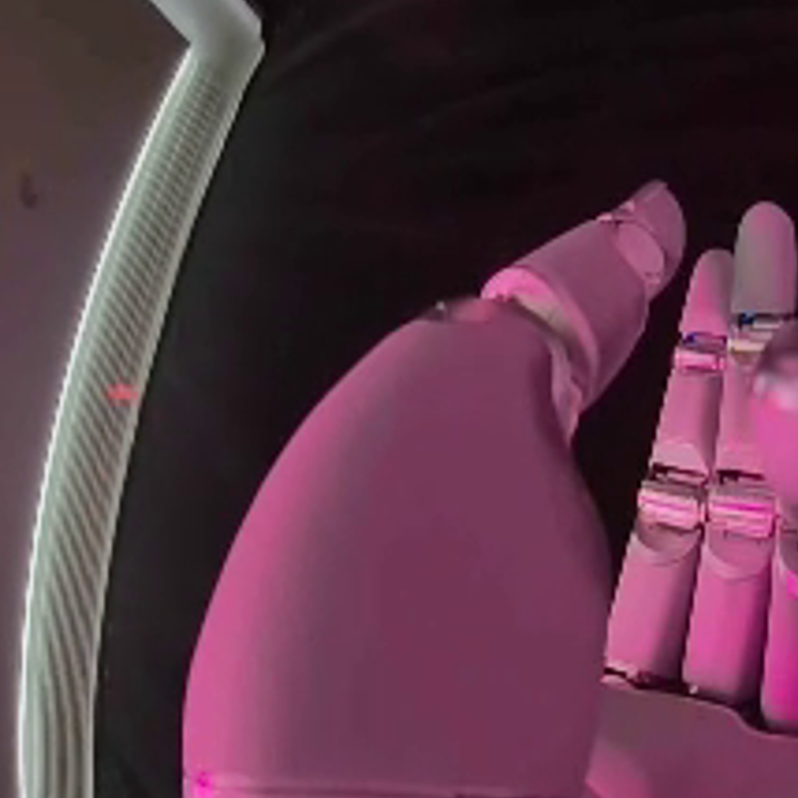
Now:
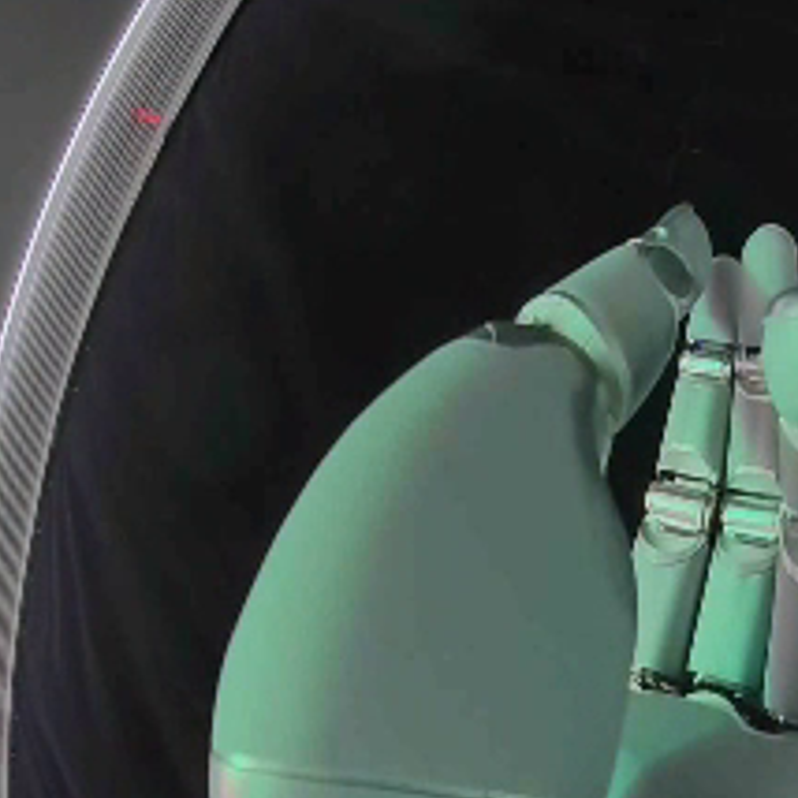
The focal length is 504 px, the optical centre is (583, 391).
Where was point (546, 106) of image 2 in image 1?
[477, 242]
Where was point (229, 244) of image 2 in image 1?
[221, 487]
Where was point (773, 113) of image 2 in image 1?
[684, 150]
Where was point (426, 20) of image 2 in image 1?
[352, 211]
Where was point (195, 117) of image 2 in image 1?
[165, 380]
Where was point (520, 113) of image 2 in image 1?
[455, 260]
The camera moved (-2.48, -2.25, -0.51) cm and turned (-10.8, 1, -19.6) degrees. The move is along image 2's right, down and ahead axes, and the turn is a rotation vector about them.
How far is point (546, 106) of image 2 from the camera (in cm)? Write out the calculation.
Same point in image 1: (477, 242)
Lens distortion: too large to triangulate
Depth: about 66.9 cm
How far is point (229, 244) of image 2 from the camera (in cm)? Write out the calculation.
Same point in image 1: (221, 487)
Lens distortion: too large to triangulate
Depth: about 81.2 cm
